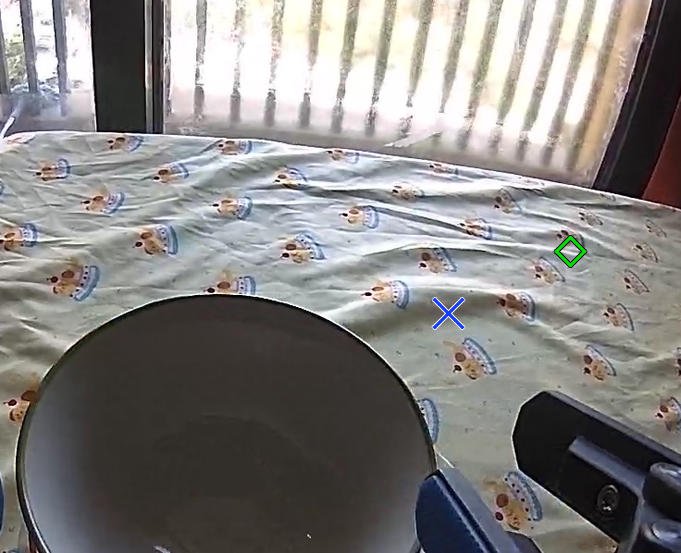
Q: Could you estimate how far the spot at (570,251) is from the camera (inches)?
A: Estimated at 21.9 inches.
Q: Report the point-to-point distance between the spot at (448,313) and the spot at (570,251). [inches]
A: That's roughly 8.1 inches.
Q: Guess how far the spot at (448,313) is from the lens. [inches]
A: Maybe 17.2 inches.
